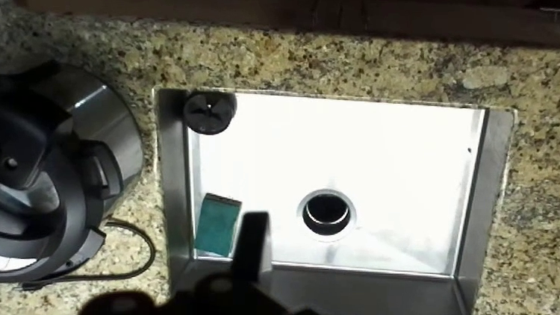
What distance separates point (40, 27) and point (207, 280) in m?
0.715

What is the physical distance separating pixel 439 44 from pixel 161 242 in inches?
20.39

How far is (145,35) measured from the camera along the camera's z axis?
0.737m

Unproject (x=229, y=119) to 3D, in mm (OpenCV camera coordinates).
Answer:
(-82, -63, 920)

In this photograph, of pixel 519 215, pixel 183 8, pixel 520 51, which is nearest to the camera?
pixel 520 51

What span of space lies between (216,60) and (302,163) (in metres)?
0.297

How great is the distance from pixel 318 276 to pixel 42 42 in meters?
0.615

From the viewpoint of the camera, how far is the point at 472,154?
0.932 m

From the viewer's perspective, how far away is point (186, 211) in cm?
96.2

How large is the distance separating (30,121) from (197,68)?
0.793 ft

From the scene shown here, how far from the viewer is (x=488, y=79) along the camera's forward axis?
0.730 meters

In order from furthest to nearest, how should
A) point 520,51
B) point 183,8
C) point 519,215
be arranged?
point 183,8
point 519,215
point 520,51

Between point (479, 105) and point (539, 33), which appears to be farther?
point (539, 33)

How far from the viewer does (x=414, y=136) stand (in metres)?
0.932

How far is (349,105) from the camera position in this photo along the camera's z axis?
923 millimetres

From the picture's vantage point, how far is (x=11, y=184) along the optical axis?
57.9 centimetres

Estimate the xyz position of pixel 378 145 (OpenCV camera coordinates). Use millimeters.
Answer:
(172, -20, 948)

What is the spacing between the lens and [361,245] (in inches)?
40.71

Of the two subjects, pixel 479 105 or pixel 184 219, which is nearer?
pixel 479 105

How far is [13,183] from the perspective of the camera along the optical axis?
579 millimetres

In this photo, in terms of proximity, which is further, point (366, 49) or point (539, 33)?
point (539, 33)

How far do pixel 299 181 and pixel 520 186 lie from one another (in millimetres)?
379

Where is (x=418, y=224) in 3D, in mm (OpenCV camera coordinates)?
(258, 125, 1000)
